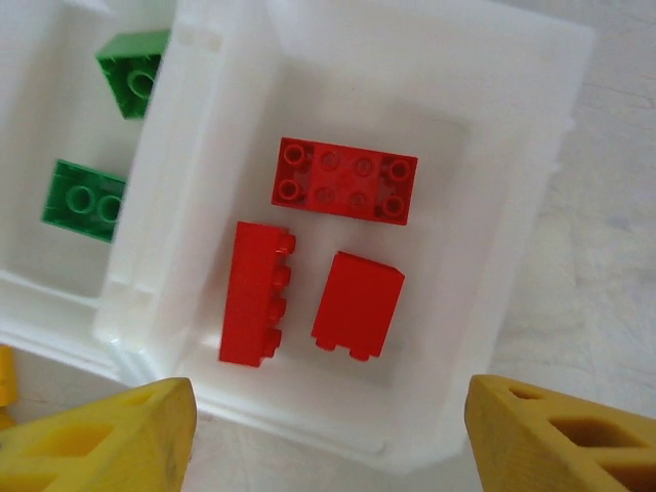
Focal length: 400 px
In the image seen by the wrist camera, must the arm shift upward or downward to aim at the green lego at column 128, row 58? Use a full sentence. It has to go up to point at the green lego at column 128, row 58.
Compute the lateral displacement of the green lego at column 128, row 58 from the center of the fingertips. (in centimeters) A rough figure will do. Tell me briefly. That's 9 centimetres left.
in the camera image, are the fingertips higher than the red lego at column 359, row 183 No.
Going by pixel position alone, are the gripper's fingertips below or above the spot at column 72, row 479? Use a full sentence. In the picture, the gripper's fingertips are above the spot at column 72, row 479.
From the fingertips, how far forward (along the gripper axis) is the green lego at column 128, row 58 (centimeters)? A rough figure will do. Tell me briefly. Looks like 14 centimetres.
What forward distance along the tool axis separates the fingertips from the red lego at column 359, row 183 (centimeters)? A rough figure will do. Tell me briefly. Around 11 centimetres to go.
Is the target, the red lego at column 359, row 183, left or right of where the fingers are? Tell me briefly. For the red lego at column 359, row 183, it's right.
